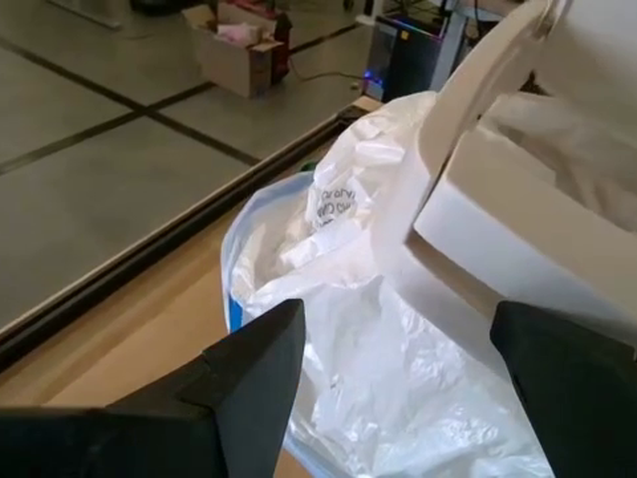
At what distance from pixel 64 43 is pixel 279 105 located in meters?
1.467

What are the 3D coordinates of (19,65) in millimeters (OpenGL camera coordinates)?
(-1671, 974, -2592)

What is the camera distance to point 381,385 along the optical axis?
14.5 cm

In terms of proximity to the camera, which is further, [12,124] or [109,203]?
[12,124]

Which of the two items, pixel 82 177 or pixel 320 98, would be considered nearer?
pixel 82 177

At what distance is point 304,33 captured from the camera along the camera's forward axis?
3696mm

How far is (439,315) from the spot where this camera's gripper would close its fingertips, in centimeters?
1.3

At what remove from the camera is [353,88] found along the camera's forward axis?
9.979 feet

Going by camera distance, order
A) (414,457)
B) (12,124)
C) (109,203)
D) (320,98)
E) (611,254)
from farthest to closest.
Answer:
1. (320,98)
2. (12,124)
3. (109,203)
4. (414,457)
5. (611,254)

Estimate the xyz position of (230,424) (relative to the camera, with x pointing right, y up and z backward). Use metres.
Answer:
(-0.013, -0.027, -0.063)

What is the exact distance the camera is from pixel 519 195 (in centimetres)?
9.7

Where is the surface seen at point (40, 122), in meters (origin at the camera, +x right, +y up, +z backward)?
(-1.327, 0.558, -2.203)

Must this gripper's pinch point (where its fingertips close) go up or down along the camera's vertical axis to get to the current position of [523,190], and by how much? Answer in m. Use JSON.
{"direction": "up", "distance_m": 0.032}

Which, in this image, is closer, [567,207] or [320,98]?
[567,207]

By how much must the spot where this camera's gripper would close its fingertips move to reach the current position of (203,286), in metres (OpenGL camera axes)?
(-0.149, -0.033, -0.393)

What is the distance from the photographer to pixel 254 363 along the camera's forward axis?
0.236 ft

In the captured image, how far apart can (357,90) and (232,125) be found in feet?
3.364

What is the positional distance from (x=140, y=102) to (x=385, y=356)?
266.8cm

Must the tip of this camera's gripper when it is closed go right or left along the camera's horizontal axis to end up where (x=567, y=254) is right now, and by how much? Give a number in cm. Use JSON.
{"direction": "right", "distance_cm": 3.4}

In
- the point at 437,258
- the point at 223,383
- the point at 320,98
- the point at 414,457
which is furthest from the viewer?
the point at 320,98

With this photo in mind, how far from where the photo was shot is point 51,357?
1.379 feet

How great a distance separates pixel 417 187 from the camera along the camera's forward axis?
0.354ft

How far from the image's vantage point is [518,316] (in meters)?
0.091

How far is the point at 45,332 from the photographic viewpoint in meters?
0.432

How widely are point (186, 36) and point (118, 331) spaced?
3368mm

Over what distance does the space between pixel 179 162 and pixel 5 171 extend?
671mm

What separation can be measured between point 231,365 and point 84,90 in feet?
9.382
